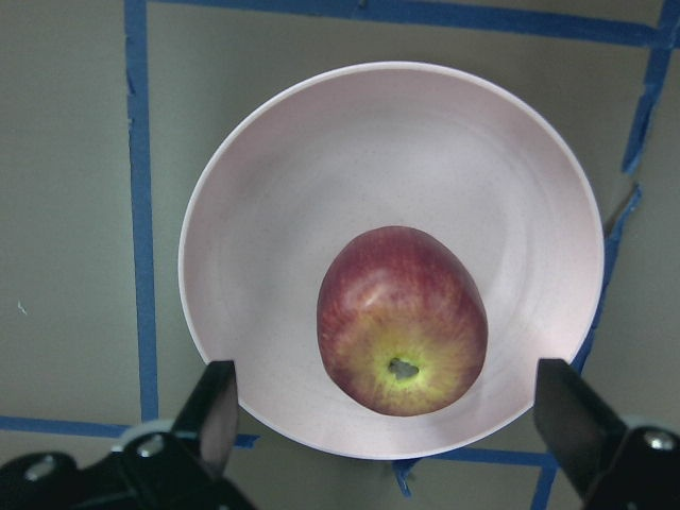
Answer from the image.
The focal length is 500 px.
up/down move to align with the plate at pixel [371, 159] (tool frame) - 7 centimeters up
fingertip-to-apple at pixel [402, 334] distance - 3 centimeters
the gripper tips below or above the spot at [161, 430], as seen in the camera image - above
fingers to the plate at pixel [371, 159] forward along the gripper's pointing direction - 9 centimeters
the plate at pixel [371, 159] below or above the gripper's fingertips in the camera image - above
